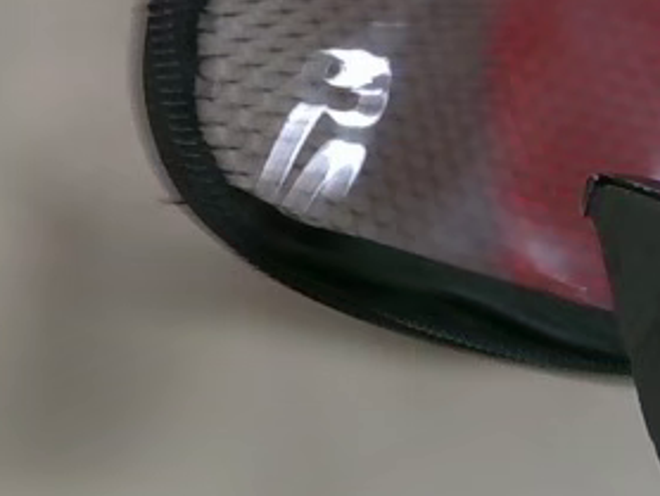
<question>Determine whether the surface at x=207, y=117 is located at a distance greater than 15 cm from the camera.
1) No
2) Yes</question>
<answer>1</answer>
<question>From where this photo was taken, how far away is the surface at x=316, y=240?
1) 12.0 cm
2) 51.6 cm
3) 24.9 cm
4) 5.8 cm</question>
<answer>1</answer>
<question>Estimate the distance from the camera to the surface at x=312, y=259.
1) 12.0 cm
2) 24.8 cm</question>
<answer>1</answer>
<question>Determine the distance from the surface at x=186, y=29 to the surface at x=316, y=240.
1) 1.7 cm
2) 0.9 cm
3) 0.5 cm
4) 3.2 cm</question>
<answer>4</answer>
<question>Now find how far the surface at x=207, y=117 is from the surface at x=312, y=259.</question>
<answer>2.2 cm</answer>
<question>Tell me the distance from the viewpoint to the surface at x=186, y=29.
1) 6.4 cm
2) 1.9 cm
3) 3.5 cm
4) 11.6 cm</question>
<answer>4</answer>
